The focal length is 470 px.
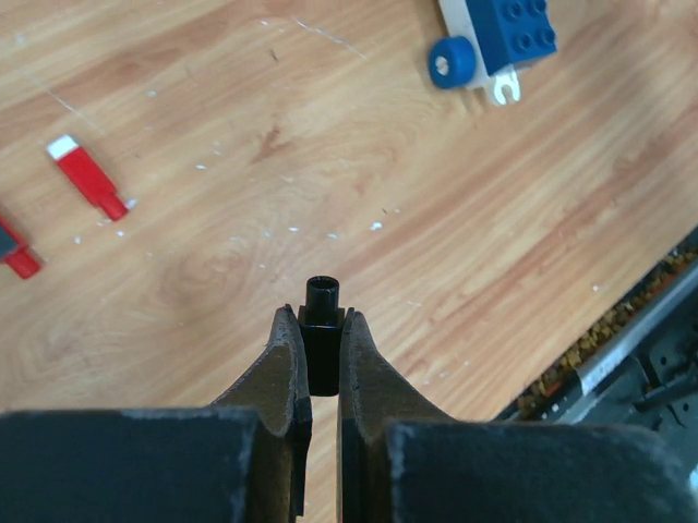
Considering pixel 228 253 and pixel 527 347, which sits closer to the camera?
pixel 228 253

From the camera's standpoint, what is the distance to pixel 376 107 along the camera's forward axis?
0.262m

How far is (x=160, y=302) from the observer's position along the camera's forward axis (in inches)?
8.56

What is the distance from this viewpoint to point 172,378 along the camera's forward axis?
21.8 centimetres

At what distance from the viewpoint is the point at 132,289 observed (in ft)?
0.698

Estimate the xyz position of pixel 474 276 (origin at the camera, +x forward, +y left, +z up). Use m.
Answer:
(0.283, -0.074, -0.009)

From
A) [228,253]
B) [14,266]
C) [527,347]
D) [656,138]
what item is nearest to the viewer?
[14,266]

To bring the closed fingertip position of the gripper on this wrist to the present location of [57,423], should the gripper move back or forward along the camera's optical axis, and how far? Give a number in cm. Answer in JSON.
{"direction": "back", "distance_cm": 11.6}

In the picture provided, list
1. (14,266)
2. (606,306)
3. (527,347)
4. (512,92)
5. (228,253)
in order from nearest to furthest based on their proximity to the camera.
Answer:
(14,266), (228,253), (512,92), (527,347), (606,306)

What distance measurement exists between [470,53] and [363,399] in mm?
228

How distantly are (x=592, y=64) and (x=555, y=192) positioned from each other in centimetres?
9.5

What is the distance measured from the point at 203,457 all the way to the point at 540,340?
30.0 centimetres

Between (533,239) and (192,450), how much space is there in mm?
298

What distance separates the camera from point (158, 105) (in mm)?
219

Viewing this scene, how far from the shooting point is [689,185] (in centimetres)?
35.6

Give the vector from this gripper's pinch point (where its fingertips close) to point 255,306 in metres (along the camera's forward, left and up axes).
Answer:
(0.085, 0.040, -0.004)

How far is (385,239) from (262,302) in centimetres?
7.6

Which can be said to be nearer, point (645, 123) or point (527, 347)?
point (527, 347)

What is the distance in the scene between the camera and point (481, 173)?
28.7cm

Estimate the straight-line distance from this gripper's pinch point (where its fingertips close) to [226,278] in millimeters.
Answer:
97

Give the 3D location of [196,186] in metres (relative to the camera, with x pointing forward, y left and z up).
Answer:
(0.225, 0.074, 0.036)

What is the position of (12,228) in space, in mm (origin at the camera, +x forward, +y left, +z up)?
(195, 144, 14)

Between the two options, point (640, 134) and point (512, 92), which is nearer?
point (512, 92)

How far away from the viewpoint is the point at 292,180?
24.3cm

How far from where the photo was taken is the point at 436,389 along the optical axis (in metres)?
0.271

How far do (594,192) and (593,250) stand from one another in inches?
1.53

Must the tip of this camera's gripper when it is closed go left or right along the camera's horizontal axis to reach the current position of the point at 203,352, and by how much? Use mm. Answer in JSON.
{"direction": "left", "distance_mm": 63}
